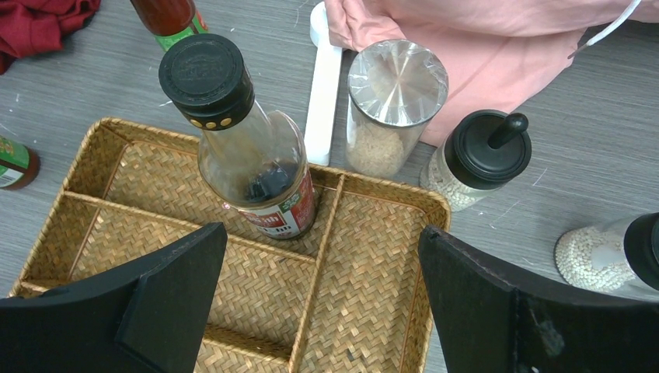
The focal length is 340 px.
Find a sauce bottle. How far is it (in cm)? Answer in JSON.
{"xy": [252, 155], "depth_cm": 16.7}
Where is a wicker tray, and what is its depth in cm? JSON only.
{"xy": [321, 308], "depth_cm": 33.2}
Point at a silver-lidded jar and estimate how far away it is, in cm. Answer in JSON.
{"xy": [396, 75], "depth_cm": 22.8}
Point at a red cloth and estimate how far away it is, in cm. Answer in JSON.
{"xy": [37, 21], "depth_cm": 39.2}
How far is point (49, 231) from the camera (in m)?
0.30
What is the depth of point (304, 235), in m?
0.34
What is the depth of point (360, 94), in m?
0.23
